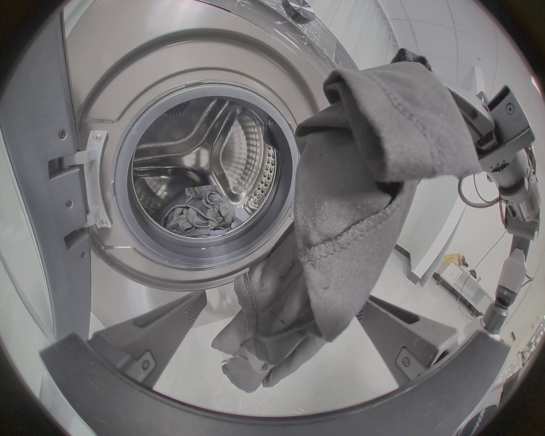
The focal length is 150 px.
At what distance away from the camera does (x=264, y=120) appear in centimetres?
22.8

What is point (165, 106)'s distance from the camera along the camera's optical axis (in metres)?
0.123

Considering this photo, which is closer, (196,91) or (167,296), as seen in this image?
(196,91)

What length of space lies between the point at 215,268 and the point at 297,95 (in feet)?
1.232

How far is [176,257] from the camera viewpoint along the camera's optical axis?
0.236 meters

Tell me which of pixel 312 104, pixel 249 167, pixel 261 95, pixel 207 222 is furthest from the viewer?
pixel 249 167

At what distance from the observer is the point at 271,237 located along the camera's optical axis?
35.8 cm

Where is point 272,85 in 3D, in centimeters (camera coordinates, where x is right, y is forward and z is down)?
(-0.1, 18.1, -20.5)

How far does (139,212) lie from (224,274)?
22.4 centimetres

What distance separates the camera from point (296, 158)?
27.6 cm

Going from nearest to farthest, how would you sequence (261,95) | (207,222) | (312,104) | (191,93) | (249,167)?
(191,93) → (261,95) → (312,104) → (207,222) → (249,167)

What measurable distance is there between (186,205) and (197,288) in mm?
203

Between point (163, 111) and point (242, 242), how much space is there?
28.9 centimetres

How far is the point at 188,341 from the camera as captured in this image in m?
0.335

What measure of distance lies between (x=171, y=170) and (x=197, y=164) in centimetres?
8.6

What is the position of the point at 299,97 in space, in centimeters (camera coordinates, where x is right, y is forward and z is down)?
(4.7, 21.1, -20.9)

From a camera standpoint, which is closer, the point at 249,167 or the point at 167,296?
the point at 167,296

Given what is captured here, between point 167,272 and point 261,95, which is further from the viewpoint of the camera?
point 167,272

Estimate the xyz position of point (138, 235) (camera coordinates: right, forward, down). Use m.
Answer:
(-0.206, 0.177, 0.028)

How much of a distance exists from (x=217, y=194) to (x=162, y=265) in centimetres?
22.0

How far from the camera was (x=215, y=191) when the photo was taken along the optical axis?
0.397 metres

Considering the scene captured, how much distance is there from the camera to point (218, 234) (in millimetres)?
356

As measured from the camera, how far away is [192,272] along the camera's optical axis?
0.880 ft
